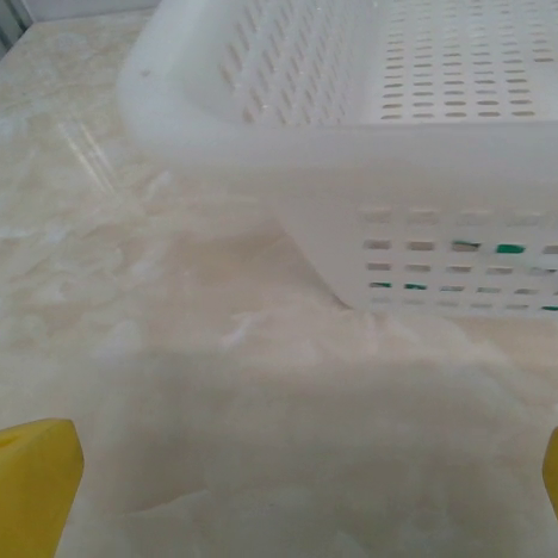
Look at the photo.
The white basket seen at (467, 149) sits 63 millimetres from the gripper's fingertips.
